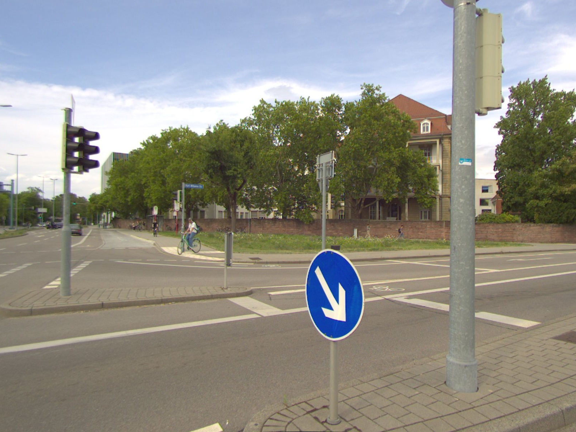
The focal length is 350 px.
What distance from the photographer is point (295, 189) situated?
48964 mm

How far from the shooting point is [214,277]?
10.2 meters

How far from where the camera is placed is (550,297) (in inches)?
277

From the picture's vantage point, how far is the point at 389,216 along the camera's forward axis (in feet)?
178

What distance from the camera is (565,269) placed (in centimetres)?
1241

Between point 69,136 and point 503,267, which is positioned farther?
point 503,267

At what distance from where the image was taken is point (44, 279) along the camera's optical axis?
922 centimetres

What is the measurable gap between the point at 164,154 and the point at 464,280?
61867mm

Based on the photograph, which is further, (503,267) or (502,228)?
(502,228)

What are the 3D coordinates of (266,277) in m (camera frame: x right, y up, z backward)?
(-0.61, -1.73, -10.35)

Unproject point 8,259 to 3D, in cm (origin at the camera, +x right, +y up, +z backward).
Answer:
(-1049, -156, -1391)

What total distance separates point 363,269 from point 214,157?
22361mm

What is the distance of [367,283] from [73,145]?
7.23 meters

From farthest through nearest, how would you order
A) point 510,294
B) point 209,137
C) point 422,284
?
1. point 209,137
2. point 422,284
3. point 510,294

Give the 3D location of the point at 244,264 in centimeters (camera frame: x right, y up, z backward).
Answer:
(-165, -182, -1383)

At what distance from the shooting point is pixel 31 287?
7420 millimetres

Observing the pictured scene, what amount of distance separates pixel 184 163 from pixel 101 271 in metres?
45.9

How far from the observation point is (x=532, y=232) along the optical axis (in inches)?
1624

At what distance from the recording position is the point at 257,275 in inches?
420

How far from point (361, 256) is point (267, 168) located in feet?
115

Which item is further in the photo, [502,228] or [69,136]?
[502,228]

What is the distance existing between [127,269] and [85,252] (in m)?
5.68

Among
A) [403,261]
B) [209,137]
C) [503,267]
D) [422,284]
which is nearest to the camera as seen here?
[422,284]
